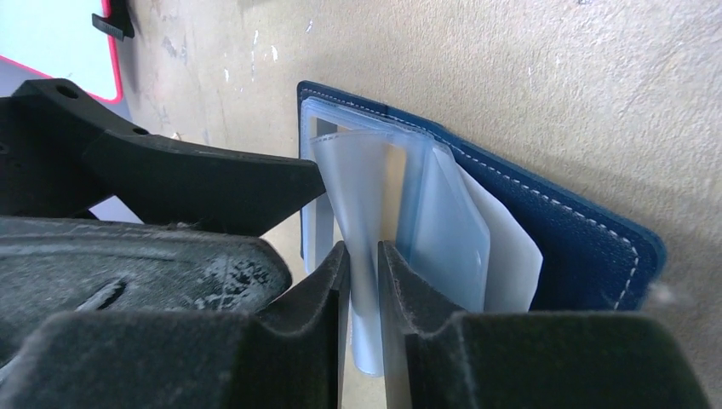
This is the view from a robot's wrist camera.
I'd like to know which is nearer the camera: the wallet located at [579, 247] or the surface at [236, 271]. surface at [236, 271]
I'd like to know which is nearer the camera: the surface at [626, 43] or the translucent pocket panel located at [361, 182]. surface at [626, 43]
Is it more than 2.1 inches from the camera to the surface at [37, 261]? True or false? True.
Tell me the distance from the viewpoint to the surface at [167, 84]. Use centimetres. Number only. 36.4
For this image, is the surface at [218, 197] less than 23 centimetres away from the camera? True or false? True.
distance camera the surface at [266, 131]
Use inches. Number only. 8.9
